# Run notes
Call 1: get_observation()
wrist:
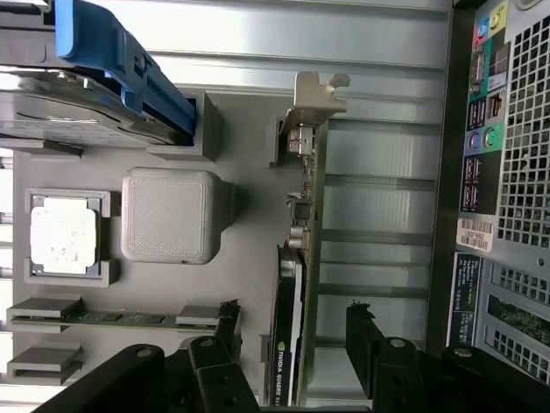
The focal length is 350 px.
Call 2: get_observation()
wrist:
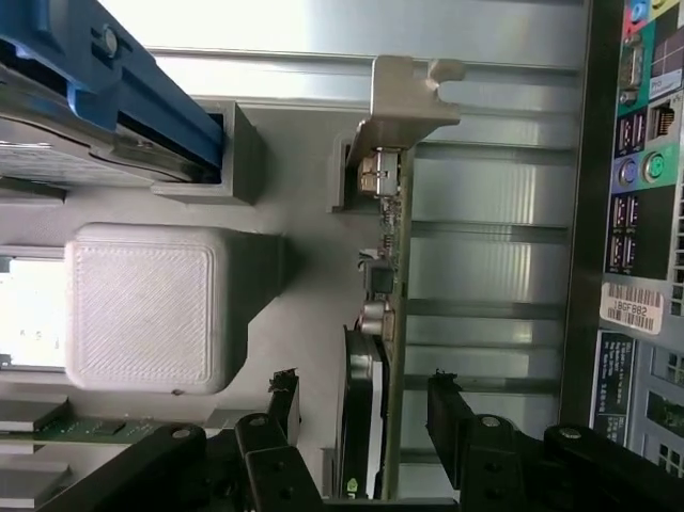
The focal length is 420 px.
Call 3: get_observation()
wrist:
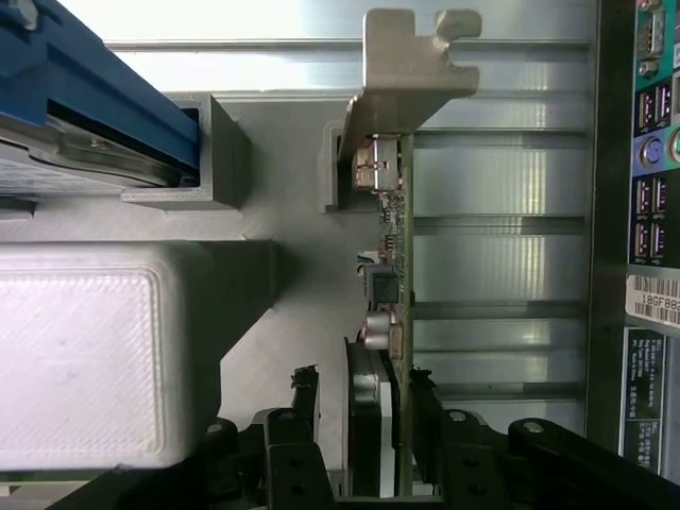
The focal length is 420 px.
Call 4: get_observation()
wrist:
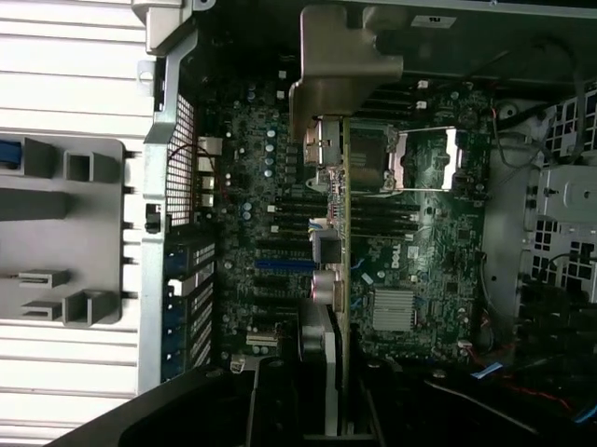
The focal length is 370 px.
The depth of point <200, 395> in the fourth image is 91 mm.
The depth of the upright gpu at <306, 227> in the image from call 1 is 171 mm.
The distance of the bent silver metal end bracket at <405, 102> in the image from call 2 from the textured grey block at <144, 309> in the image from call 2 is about 63 mm.
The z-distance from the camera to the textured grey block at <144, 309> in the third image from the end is 68 mm.
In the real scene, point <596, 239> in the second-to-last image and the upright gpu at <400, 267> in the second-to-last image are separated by 113 mm, point to point.
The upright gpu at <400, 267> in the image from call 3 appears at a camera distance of 117 mm.
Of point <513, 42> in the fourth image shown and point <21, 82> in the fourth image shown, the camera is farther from point <21, 82> in the fourth image shown.
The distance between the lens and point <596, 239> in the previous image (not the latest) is 179 mm.
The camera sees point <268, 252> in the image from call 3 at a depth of 179 mm.
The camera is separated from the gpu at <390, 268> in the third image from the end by 136 mm.
